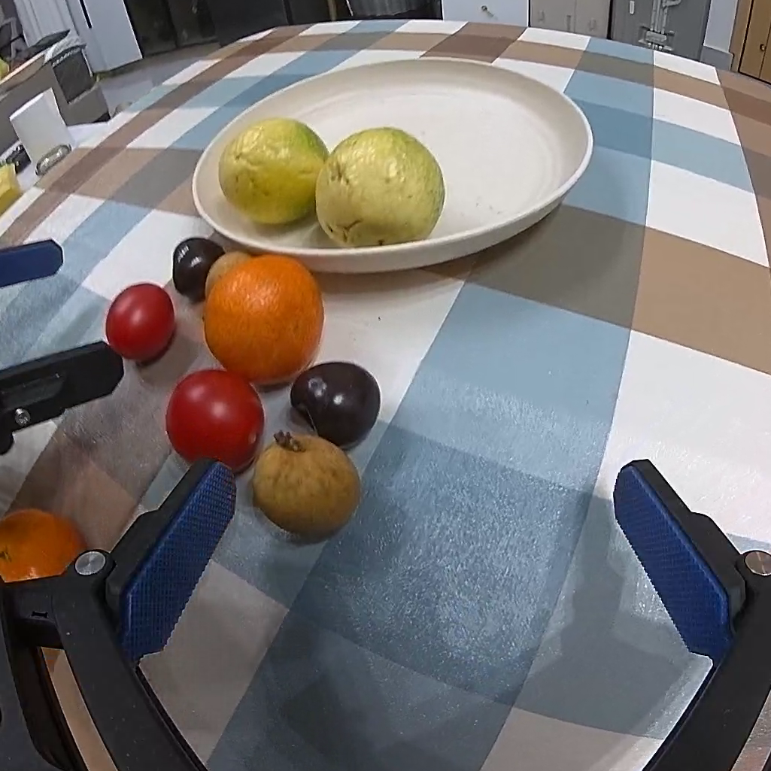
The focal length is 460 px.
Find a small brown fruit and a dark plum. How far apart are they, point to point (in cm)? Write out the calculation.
Small brown fruit: at (305, 484), depth ≈ 11.5 cm
Dark plum: at (338, 399), depth ≈ 13.7 cm
Gap across the image ≈ 2.0 cm
Depth gap = 13.7 - 11.5 = 2.2 cm
Total distance = √(gap across the image² + depth gap²) = √(2.0² + 2.2²) = 3.0 cm
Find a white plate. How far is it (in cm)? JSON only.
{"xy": [509, 141], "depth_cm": 24.8}
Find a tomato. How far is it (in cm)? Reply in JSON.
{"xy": [213, 416], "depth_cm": 12.9}
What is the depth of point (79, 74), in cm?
124.4
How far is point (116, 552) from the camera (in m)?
0.07
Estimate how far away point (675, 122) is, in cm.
27.2
